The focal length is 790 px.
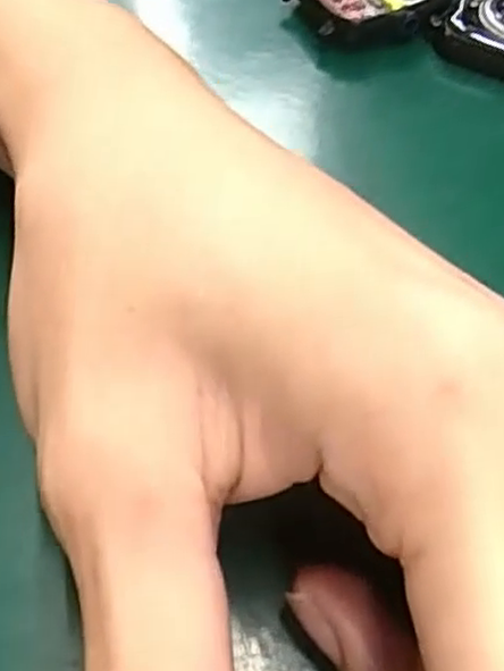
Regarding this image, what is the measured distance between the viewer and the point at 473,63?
231 mm

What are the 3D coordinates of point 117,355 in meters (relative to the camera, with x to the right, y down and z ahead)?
(-0.019, 0.003, 0.111)

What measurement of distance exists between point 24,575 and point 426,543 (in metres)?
0.08

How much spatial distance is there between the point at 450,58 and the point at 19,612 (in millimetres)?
189

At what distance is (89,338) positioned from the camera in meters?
0.11

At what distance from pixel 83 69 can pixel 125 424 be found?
0.225ft

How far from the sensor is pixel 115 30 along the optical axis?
15.0 cm

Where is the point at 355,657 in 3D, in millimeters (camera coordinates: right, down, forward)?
(17, 51, 125)

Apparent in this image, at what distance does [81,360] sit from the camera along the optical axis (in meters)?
0.11

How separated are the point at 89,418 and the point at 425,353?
0.153 ft

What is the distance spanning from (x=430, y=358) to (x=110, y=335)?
46 millimetres

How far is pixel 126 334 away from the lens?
112 mm

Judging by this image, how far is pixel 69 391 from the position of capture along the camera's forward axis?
11.0 cm

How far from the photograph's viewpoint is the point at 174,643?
0.10 m

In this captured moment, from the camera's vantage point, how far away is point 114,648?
100mm

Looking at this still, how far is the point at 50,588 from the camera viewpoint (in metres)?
0.14

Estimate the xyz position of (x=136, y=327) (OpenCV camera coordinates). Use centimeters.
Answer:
(-1.6, -0.1, 11.2)
